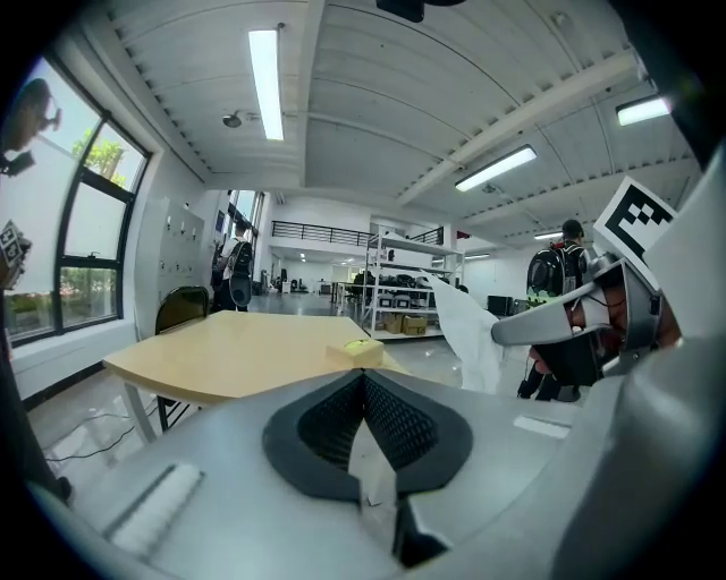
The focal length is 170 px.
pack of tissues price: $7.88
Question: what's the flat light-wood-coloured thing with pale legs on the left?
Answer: a table

Question: Which is the far one, the spot at (389, 293) or the spot at (283, 216)?
Answer: The spot at (283, 216).

Question: Which sits further from the lens, the box at pixel (364, 351) or the spot at (383, 209)?
Answer: The spot at (383, 209).

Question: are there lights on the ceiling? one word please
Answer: yes

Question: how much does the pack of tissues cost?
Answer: $7.88

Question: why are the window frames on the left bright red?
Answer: the window frames on the left are actually black, not red.

Question: closer one? the spot at (418, 320) / the spot at (481, 219)
Answer: The spot at (418, 320).

